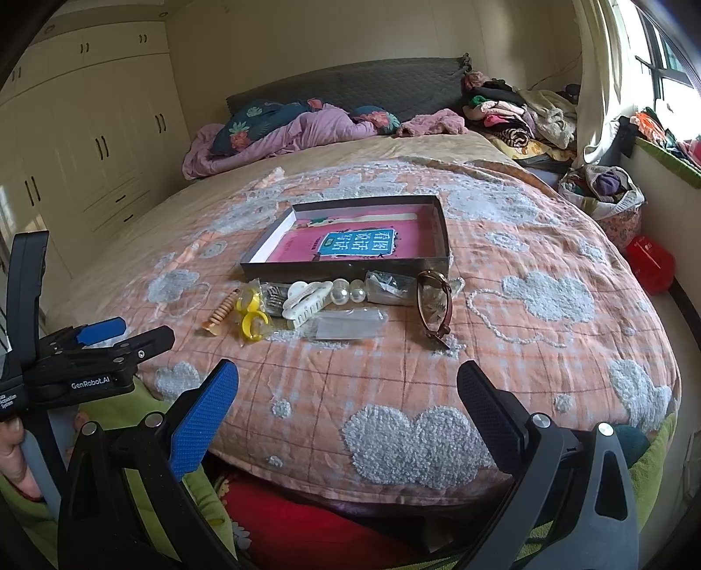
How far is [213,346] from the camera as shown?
0.32 metres

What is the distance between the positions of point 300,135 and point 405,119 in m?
0.88

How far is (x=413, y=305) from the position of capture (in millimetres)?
325

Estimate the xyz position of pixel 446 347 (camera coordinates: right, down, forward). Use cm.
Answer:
(10.0, 6.1, 25.8)

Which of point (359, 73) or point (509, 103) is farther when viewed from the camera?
point (359, 73)

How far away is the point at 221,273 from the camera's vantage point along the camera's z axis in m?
0.45

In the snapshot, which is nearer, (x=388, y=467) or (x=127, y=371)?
(x=127, y=371)

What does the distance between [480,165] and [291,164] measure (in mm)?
863

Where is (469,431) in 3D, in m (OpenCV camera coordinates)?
(0.108, 0.128, 0.198)

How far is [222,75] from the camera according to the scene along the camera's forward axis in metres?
1.87

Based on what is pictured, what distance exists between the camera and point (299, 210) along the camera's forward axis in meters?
0.56

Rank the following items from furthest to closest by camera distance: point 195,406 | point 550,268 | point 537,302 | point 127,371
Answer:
point 550,268 > point 537,302 > point 127,371 > point 195,406

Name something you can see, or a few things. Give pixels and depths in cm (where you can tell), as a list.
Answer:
- brown watch [434, 303]: 29.9 cm
- shallow dark box [350, 265]: 34.7 cm
- red bag [649, 263]
- orange spiral hair clip [217, 314]: 35.6 cm

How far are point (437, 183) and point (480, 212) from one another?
20.9 cm

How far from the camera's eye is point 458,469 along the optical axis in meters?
0.19

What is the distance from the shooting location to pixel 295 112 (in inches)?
59.03

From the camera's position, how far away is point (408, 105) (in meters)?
1.72

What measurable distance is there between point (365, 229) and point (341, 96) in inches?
76.54
